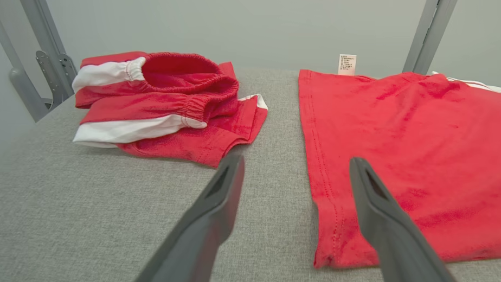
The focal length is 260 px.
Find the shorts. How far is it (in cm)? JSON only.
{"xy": [163, 105], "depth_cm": 22.6}
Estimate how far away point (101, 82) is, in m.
0.243
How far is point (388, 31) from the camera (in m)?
0.668
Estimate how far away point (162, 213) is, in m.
0.200
